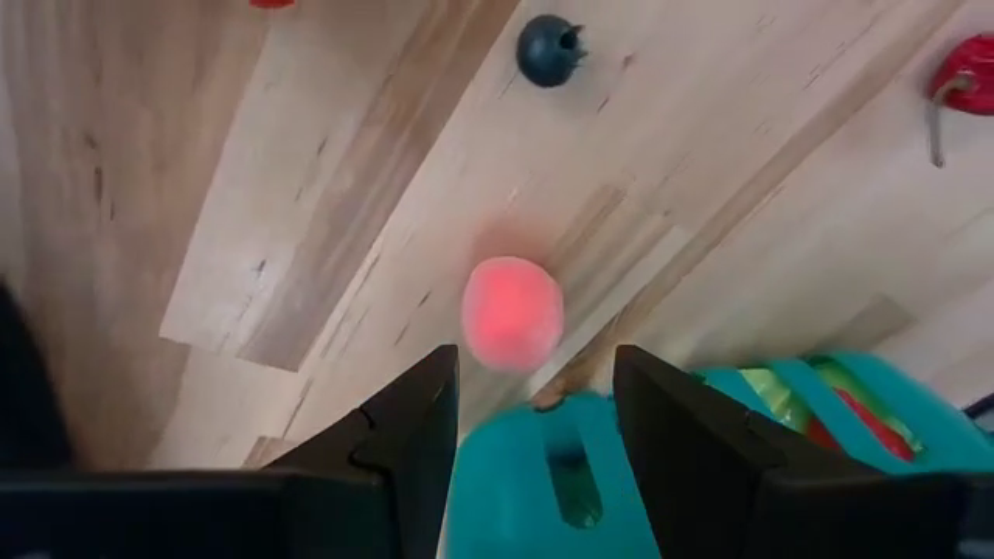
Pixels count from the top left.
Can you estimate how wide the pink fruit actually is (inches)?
about 1.2 inches
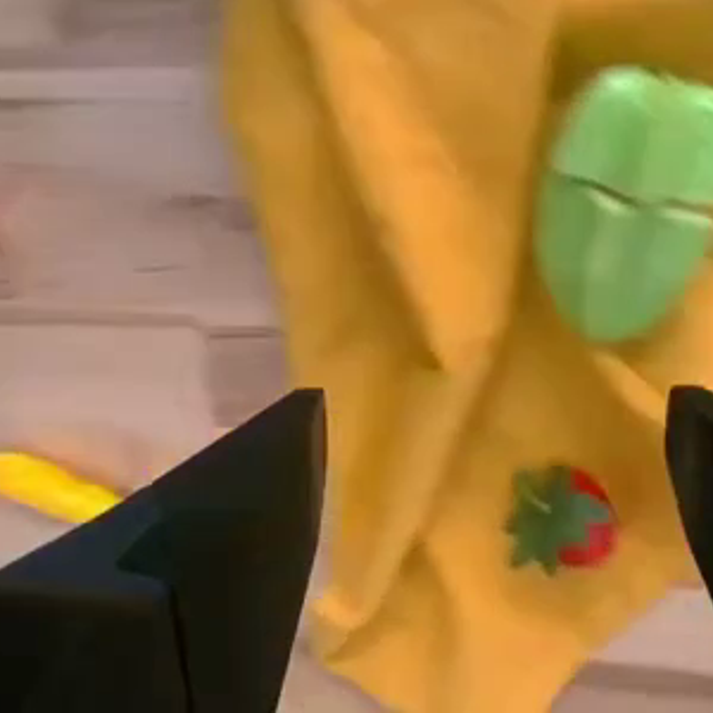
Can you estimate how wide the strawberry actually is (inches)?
about 1.5 inches
